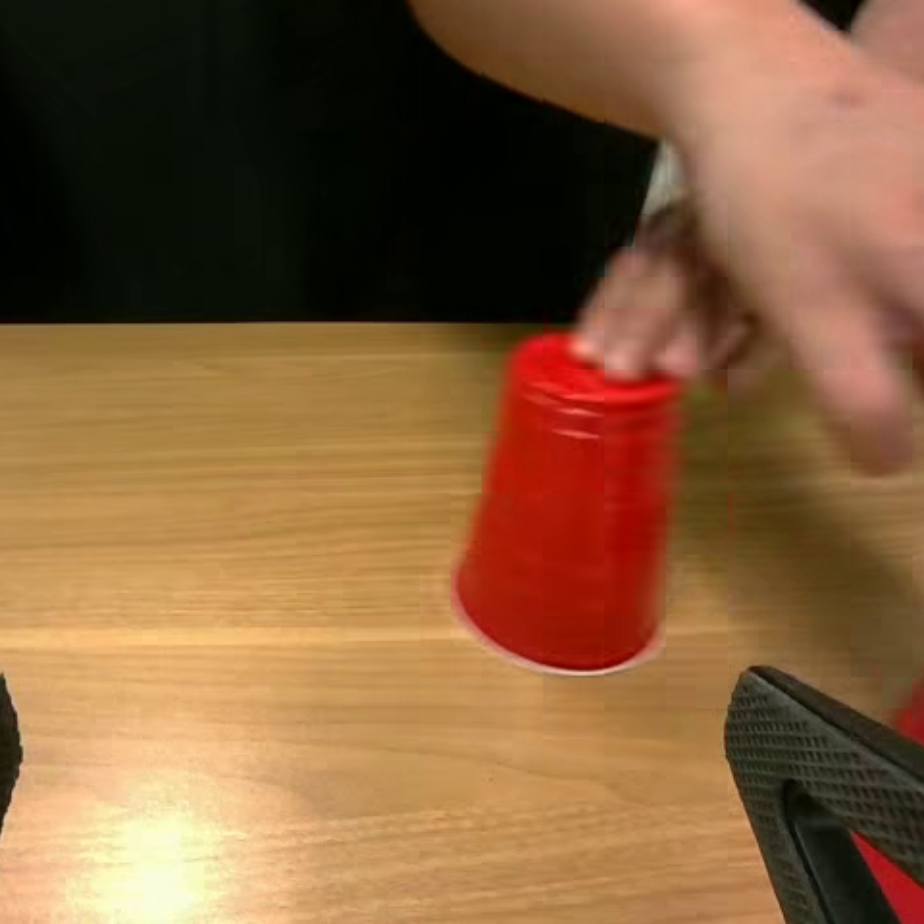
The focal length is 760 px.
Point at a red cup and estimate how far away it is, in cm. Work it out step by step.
Location: (561, 566)
Endpoints: (485, 484), (664, 530)
Span in pixels = sqrt((664 - 485)^2 + (530 - 484)^2) = 185 px
True span: about 7.0 cm
Depth = focal length * true span / span in pixels = 760 * 7.0 / 185 = 28.8 cm
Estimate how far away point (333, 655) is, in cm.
30.8
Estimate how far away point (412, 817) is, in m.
0.25
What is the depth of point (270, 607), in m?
0.33
